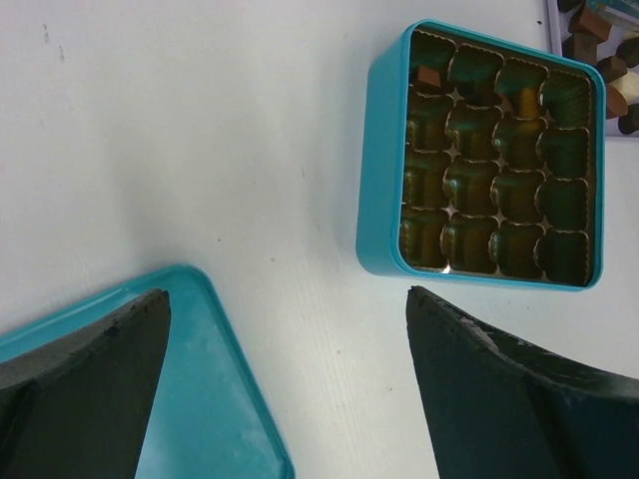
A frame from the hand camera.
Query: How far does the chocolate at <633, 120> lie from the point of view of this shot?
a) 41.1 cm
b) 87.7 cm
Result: a)
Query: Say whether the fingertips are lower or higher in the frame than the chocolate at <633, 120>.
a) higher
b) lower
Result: b)
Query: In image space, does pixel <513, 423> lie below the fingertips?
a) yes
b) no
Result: a)
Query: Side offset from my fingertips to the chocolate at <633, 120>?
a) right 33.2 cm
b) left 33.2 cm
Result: a)
